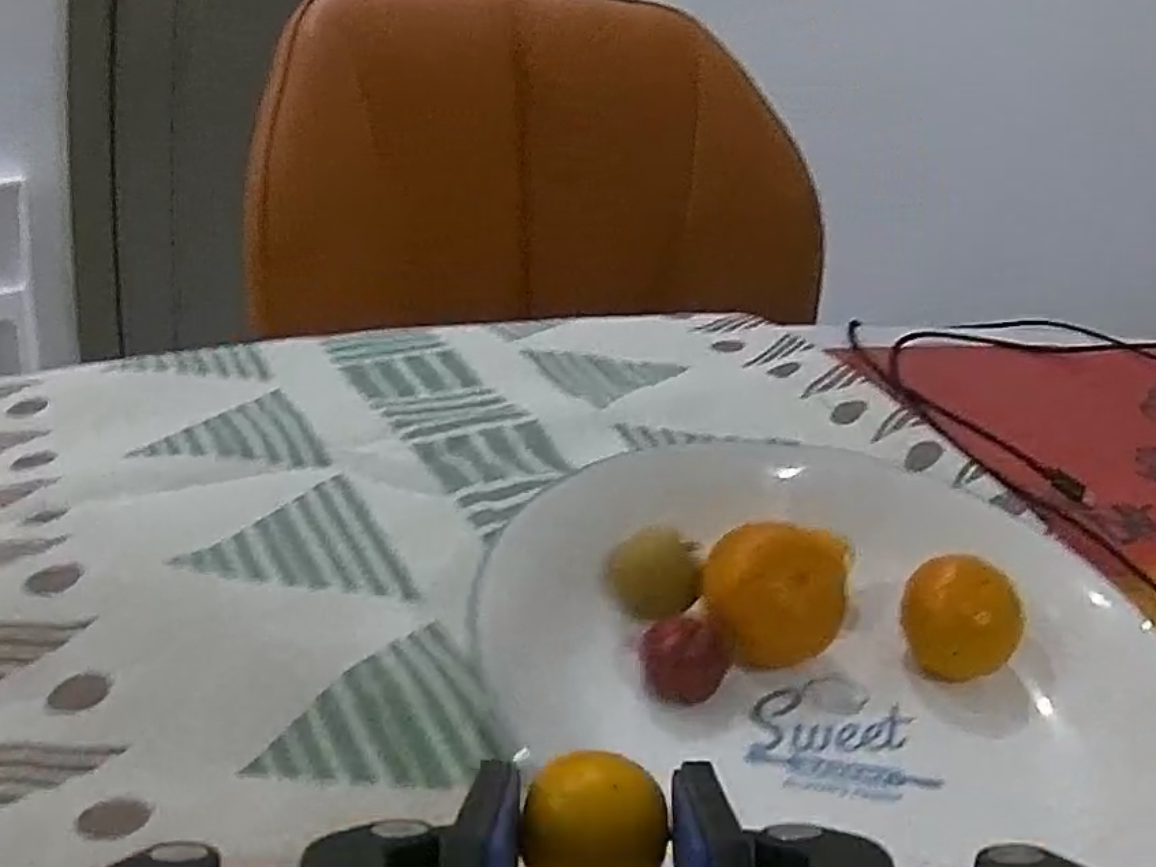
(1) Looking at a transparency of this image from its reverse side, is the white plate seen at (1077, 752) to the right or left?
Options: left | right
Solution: left
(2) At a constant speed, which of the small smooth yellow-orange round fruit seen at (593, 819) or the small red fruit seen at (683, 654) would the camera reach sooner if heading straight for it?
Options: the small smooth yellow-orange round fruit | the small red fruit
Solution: the small smooth yellow-orange round fruit
